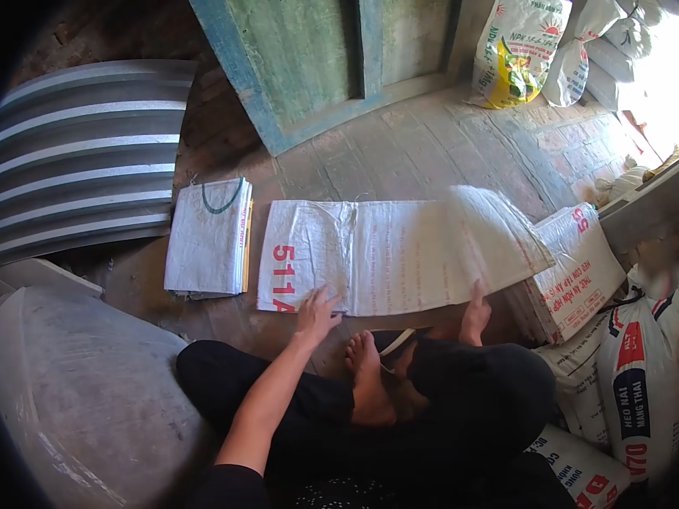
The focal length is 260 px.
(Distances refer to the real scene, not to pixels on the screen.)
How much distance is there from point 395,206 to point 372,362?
428mm

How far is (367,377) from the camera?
52.7 centimetres

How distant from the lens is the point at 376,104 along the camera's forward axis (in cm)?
77.4

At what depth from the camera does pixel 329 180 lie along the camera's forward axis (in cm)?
76.7

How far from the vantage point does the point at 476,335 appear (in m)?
0.463

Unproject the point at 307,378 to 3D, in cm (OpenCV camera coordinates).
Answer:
(-6.8, 24.6, 47.7)

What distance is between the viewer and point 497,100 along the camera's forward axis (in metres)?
0.712

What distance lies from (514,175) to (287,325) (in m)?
0.858

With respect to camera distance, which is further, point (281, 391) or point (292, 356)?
point (292, 356)

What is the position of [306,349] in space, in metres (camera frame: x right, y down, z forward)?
(-0.071, 0.195, 0.513)

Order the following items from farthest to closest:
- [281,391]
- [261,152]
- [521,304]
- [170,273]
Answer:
[261,152] → [170,273] → [521,304] → [281,391]

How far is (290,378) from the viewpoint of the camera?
42.8cm

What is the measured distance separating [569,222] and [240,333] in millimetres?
949

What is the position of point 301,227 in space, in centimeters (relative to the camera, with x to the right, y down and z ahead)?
(-10.5, -7.4, 71.9)

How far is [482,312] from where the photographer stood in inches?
18.77

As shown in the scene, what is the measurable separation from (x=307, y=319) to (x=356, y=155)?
522 mm

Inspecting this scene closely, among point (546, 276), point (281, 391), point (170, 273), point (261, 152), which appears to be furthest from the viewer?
point (261, 152)

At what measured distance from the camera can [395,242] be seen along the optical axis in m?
0.700

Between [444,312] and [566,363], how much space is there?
0.349 meters

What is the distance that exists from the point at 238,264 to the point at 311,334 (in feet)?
0.974

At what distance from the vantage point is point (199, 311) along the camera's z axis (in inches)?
28.37

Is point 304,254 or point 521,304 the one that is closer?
point 521,304

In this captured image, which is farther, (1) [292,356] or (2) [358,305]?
(2) [358,305]
